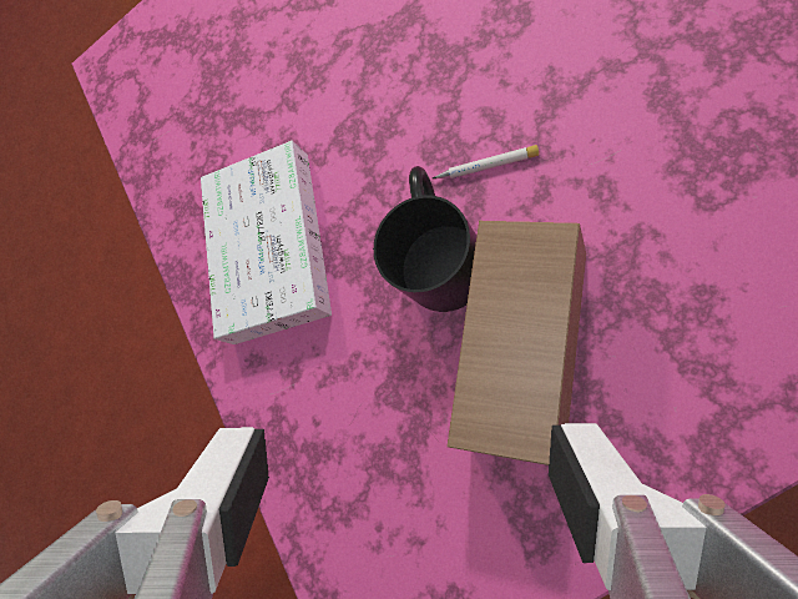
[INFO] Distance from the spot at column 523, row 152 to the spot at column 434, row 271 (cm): 11.5 centimetres
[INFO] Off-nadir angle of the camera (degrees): 25 deg
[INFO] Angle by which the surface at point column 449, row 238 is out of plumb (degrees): 90 deg
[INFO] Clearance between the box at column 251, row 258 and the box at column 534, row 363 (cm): 13.3 centimetres
